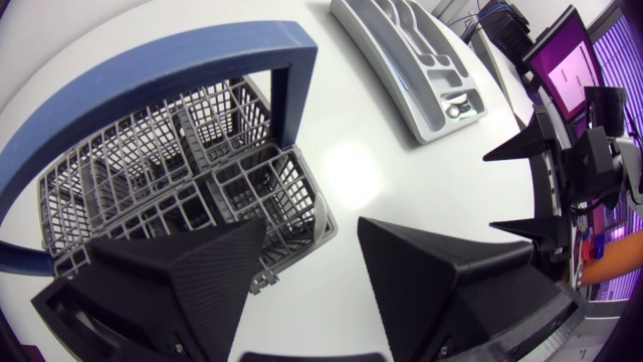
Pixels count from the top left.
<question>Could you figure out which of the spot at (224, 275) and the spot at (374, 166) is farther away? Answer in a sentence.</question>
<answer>Of the spot at (224, 275) and the spot at (374, 166), the more distant from the viewpoint is the spot at (374, 166).</answer>
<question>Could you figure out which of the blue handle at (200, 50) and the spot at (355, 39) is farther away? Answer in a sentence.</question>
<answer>Of the blue handle at (200, 50) and the spot at (355, 39), the more distant from the viewpoint is the spot at (355, 39).</answer>
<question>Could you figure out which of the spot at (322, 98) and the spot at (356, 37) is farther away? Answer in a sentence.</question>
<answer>Of the spot at (322, 98) and the spot at (356, 37), the more distant from the viewpoint is the spot at (356, 37).</answer>
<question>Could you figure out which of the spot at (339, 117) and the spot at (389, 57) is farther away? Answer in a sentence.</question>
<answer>Of the spot at (339, 117) and the spot at (389, 57), the more distant from the viewpoint is the spot at (389, 57).</answer>
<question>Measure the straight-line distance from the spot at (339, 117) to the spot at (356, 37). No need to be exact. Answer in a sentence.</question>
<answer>The real-world distance between the spot at (339, 117) and the spot at (356, 37) is approximately 18cm.</answer>
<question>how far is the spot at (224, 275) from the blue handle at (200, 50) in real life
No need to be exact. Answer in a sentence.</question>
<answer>The segment joining the blue handle at (200, 50) and the spot at (224, 275) has a length of 7cm.</answer>
